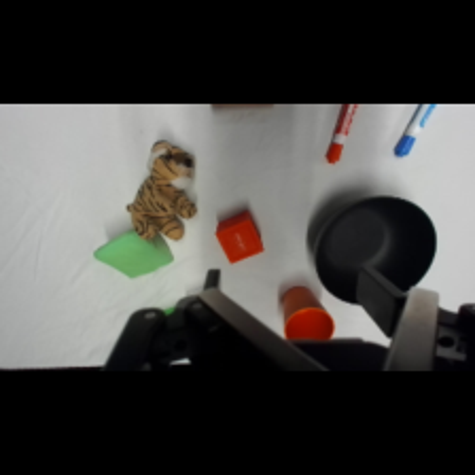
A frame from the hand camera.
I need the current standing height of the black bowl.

Around 2.3 inches.

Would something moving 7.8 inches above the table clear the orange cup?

Yes.

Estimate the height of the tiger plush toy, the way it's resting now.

Around 3.1 inches.

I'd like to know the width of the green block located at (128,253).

Around 3.5 inches.

